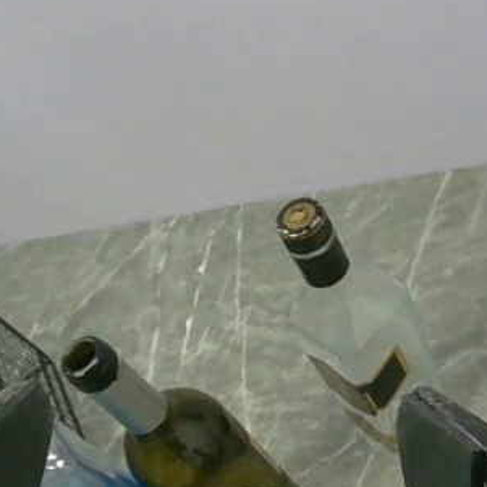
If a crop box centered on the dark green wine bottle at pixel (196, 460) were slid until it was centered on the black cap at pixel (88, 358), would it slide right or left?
left
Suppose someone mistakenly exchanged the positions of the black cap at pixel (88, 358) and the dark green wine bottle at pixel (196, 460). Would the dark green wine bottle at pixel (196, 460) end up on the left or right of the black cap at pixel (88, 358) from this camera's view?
left
